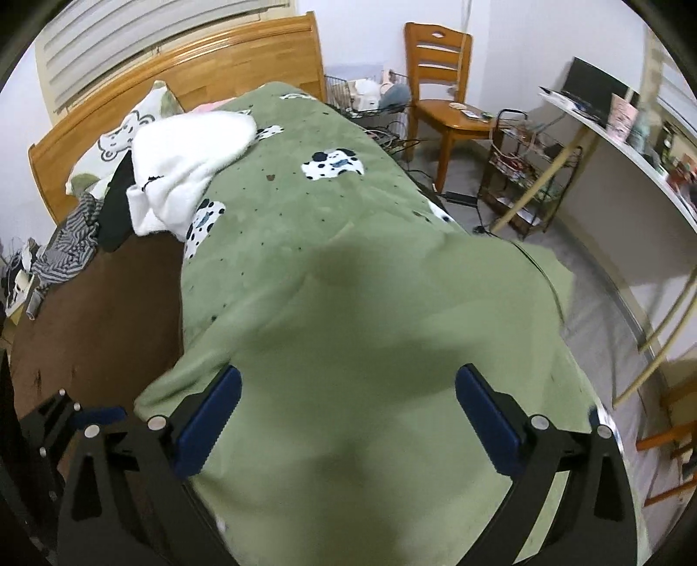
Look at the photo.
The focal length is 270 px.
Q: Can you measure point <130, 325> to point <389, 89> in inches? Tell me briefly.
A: ~45.7 inches
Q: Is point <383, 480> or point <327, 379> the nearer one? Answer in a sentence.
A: It's point <383, 480>.
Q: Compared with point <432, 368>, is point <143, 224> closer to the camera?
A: no
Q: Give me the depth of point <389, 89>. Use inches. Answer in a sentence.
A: The depth is 33.6 inches.
